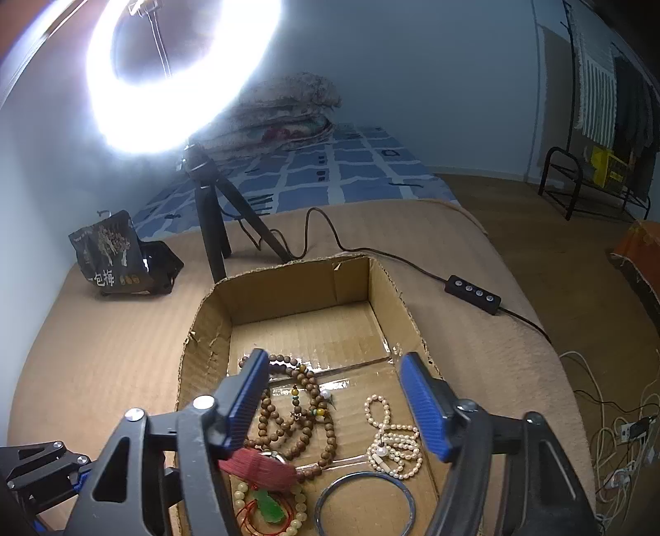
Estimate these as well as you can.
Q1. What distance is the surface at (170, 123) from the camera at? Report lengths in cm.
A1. ~17.3 cm

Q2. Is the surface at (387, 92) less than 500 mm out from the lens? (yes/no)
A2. no

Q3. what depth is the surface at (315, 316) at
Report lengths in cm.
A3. ~26.4 cm

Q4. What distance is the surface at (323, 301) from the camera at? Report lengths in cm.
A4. ~26.5 cm

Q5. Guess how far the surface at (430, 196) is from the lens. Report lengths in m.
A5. ~0.476 m

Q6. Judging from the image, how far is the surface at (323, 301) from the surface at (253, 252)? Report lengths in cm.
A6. ~17.2 cm

